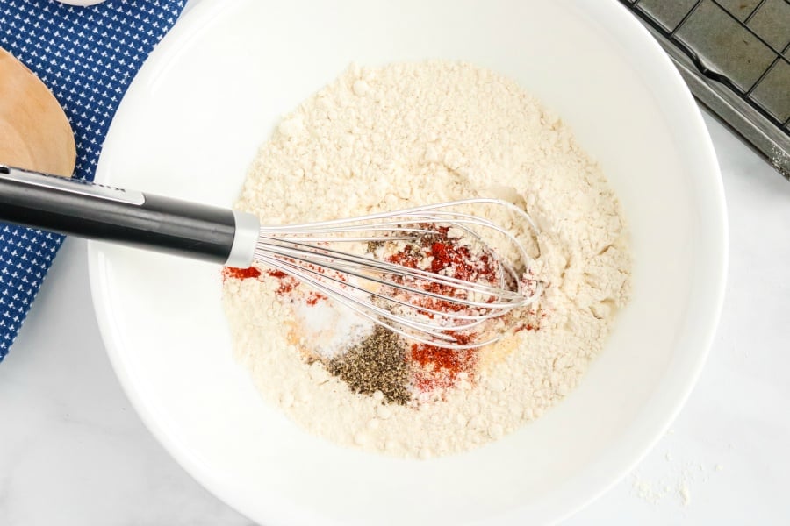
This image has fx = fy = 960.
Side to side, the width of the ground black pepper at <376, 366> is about 3.7 centimeters.
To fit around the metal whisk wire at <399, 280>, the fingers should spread 5.8 centimeters.
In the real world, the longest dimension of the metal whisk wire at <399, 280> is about 13.3 centimeters.
